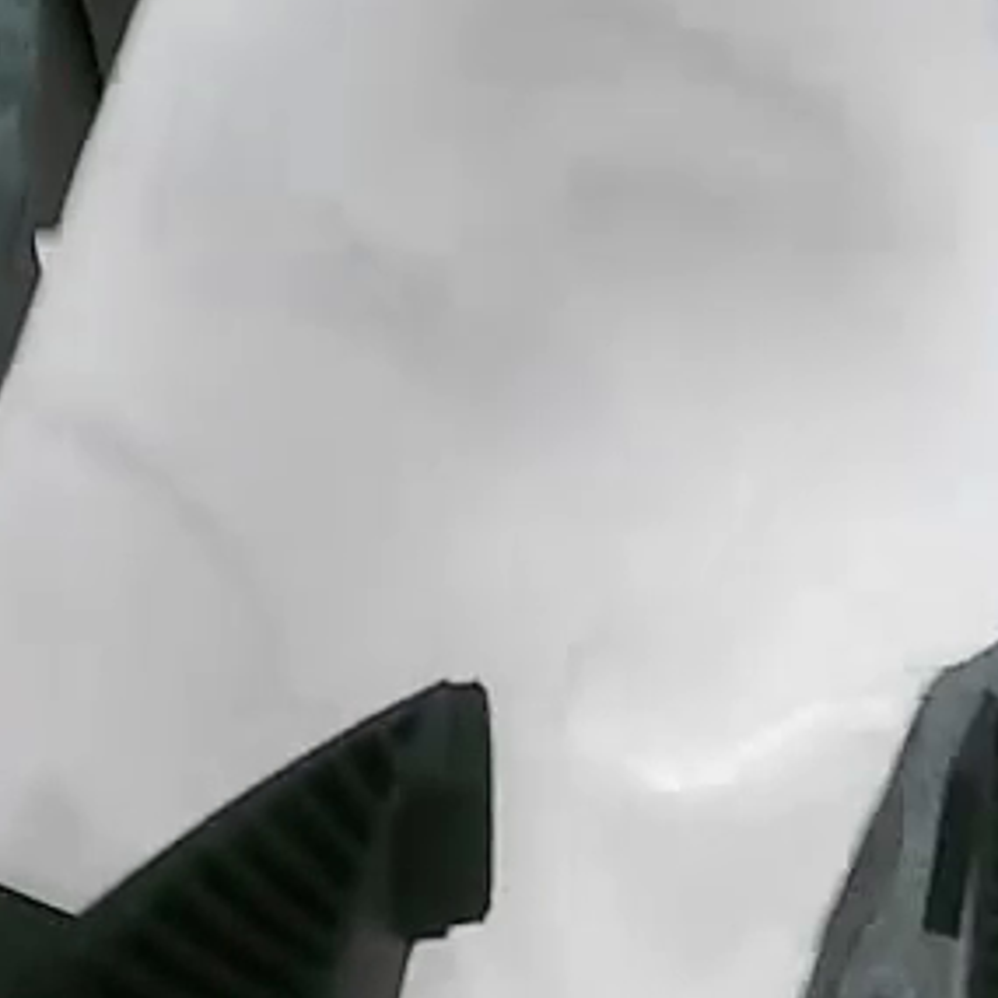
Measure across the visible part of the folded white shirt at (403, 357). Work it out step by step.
Real size ≈ 12.9 cm
Endpoints: (77, 181), (962, 658)
Size in pixels = √((962 - 77)² + (658 - 181)²) = 1005 px
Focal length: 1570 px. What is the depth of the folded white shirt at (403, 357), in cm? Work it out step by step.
Distance from the camera = focal length · real size / size in pixels = 1570 · 12.9 / 1005 = 20.2 cm
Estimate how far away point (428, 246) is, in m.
0.20
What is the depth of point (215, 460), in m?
0.20
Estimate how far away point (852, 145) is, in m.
0.21
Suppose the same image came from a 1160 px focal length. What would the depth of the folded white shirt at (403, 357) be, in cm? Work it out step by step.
Distance from the camera = focal length · real size / size in pixels = 1160 · 12.9 / 1005 = 14.9 cm
